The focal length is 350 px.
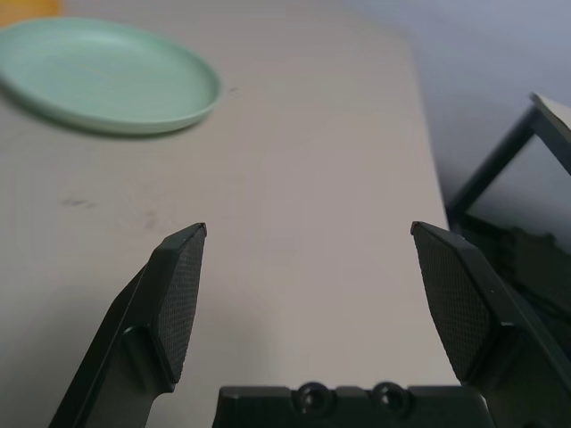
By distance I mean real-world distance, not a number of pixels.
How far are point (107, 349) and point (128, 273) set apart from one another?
0.489ft

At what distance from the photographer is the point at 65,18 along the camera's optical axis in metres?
0.36

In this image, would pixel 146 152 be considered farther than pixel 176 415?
Yes

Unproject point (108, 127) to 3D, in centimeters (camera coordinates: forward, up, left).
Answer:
(28.2, 6.9, 13.9)

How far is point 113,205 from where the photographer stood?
23.9 centimetres

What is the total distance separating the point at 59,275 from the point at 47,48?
253 mm

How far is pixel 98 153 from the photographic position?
0.27 m

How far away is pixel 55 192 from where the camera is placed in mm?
231

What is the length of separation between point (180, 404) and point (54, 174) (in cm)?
17.6

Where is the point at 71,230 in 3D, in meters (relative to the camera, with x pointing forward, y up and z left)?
(0.216, -0.011, 0.130)

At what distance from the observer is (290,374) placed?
0.20m

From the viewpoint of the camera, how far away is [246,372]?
0.625 feet

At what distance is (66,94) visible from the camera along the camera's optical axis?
0.30 metres

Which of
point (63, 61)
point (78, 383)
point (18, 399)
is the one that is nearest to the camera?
point (78, 383)

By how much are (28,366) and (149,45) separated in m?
0.36

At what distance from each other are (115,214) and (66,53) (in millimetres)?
210

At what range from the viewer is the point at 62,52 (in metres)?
0.34

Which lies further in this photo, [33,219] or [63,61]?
[63,61]

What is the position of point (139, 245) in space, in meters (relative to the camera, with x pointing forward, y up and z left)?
(0.225, -0.021, 0.091)

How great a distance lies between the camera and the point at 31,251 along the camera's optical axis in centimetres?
19.9

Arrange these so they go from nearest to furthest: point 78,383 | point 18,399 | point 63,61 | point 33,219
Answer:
point 78,383, point 18,399, point 33,219, point 63,61

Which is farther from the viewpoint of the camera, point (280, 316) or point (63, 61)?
point (63, 61)

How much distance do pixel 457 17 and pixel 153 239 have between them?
0.88 metres
